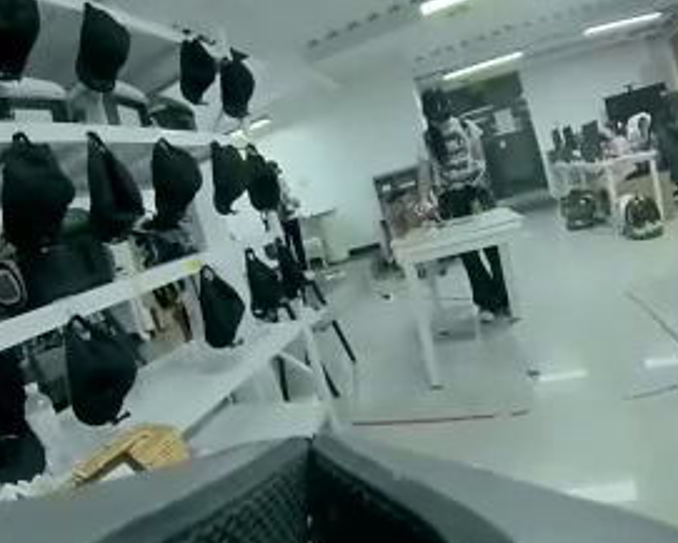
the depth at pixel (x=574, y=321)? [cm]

211 centimeters

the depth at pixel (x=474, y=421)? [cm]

157 centimeters

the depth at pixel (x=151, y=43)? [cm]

114 centimeters

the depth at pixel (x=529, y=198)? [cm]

459 centimeters

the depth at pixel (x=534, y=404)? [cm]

154 centimeters

